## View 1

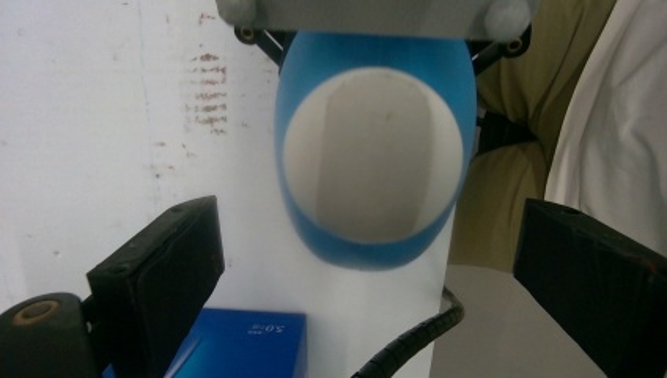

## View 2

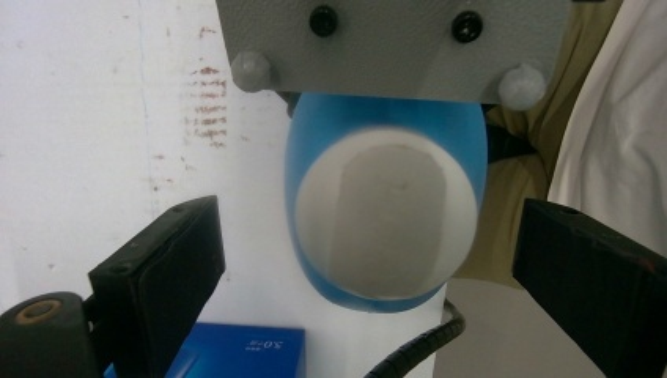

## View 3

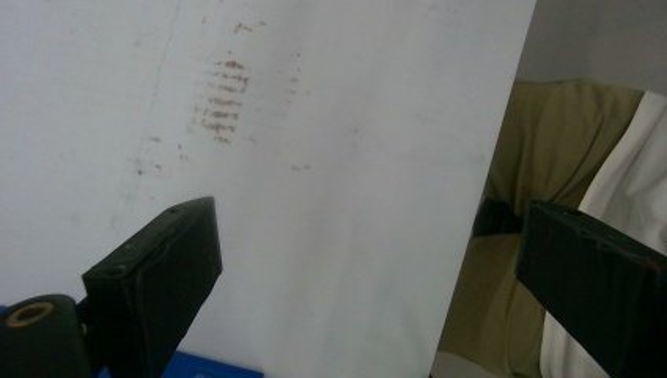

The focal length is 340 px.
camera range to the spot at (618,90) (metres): 0.377
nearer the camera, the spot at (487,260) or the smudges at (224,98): smudges at (224,98)
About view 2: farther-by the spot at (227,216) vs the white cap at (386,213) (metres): 0.253
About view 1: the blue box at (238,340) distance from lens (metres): 0.324
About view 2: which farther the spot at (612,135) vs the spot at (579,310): spot at (612,135)
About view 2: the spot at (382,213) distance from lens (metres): 0.083
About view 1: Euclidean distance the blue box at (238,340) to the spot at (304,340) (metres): 0.067
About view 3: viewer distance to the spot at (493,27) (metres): 0.290
